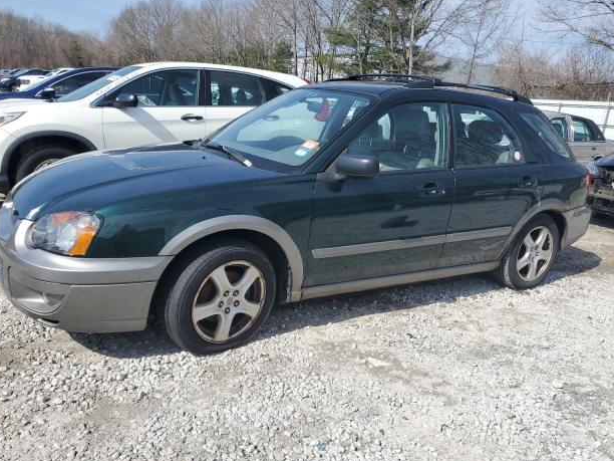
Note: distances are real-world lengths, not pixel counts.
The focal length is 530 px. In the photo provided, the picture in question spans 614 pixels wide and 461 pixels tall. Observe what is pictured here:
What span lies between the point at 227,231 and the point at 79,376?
117cm

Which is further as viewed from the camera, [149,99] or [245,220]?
[149,99]

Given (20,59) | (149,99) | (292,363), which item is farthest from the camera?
(20,59)

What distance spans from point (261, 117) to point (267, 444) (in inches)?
103

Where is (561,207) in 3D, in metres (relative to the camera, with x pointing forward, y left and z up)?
(4.89, -2.33, 0.21)

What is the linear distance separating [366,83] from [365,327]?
6.36 feet

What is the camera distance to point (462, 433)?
285 centimetres

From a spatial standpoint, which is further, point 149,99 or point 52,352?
point 149,99

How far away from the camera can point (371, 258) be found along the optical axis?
12.6ft

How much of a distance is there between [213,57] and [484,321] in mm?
35268

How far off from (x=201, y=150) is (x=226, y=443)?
2.16 metres

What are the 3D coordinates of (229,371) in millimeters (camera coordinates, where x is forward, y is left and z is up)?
(3201, 467, -843)

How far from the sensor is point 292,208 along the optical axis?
3382 mm

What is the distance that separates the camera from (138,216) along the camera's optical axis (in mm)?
2918

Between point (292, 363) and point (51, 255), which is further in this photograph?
point (292, 363)

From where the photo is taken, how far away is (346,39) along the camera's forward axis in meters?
24.2

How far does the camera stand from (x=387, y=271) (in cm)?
399

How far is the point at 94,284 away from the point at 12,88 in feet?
84.7

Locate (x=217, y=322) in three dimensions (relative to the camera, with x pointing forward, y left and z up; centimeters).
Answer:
(331, 56, -57)

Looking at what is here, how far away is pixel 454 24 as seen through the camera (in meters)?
19.2

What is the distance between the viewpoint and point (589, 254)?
6.44 meters

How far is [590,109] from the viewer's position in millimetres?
18663

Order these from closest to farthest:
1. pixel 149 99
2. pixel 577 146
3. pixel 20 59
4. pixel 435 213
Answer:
pixel 435 213
pixel 149 99
pixel 577 146
pixel 20 59
